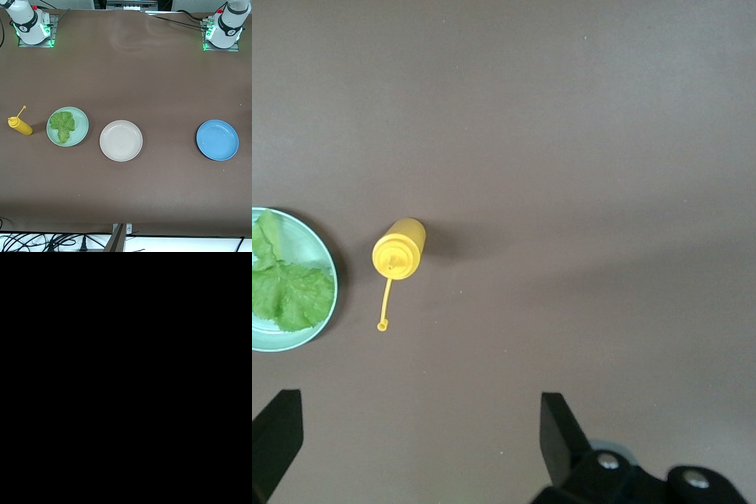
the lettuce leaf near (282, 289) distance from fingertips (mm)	439
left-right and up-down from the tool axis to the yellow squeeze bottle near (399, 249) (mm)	left: 38 and up: 36
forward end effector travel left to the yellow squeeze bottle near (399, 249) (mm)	241
